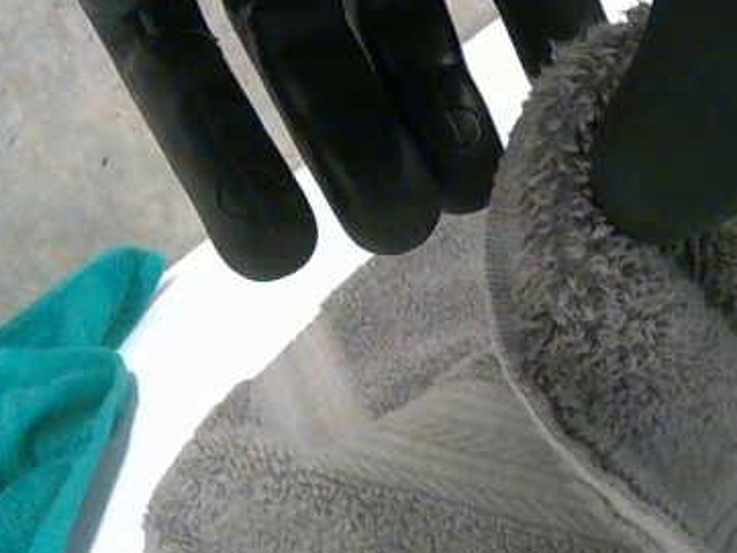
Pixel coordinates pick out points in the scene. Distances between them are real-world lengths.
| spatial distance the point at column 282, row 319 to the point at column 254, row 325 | 2.8 centimetres |
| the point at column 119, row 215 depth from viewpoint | 69.0 centimetres |
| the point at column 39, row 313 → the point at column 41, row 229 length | 10.1 centimetres |
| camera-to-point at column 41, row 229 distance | 67.6 centimetres |
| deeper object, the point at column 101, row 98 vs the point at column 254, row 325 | The point at column 101, row 98 |
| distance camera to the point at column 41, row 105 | 65.2 centimetres |
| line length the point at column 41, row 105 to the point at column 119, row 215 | 10.2 centimetres |
